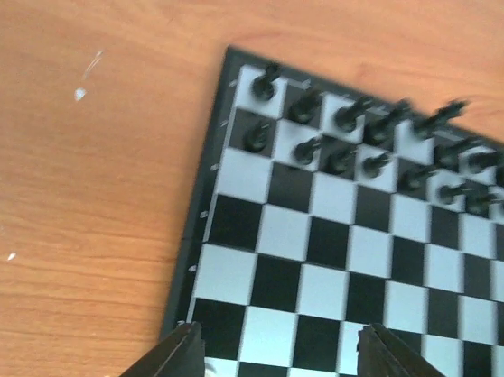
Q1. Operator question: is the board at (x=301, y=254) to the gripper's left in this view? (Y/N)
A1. N.

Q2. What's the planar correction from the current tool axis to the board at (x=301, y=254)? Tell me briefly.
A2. Go 1.3 centimetres to the right and 4.6 centimetres down.

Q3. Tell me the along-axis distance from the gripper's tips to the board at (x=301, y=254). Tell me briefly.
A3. Estimated 12.6 centimetres.

